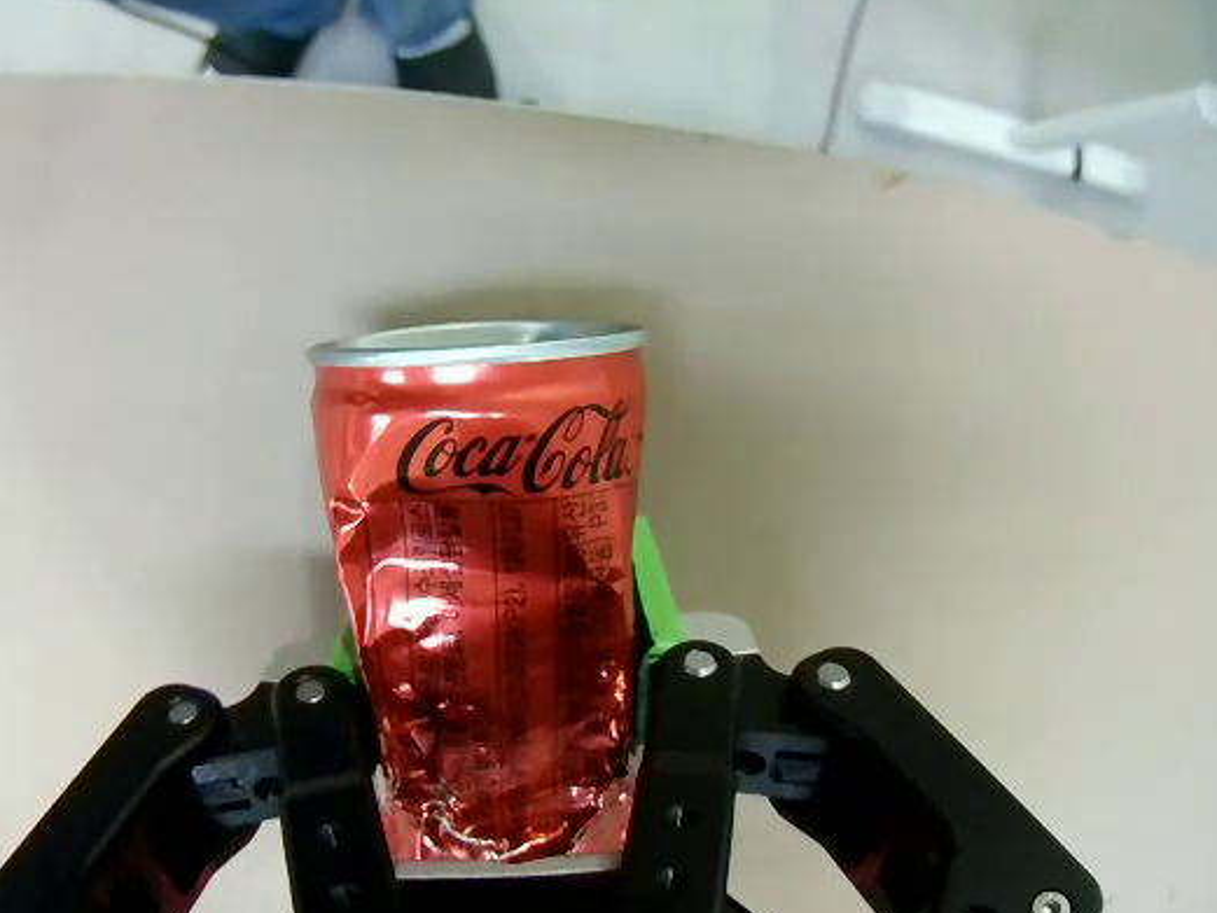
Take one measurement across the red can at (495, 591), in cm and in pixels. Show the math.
True size ≈ 3.8 cm
Endpoints: (347, 598), (632, 586)
Size in the image = √((632 − 347)² + (598 − 586)²) = 285 px
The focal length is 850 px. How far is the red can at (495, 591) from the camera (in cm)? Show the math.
Distance = focal length × true size / size in the image = 850 × 3.8 / 285 = 11.3 cm
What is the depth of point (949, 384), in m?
0.147
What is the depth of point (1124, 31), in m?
0.840
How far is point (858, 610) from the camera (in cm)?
15.4
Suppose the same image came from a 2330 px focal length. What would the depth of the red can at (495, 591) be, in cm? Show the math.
Distance = focal length × true size / size in the image = 2330 × 3.8 / 285 = 31.1 cm
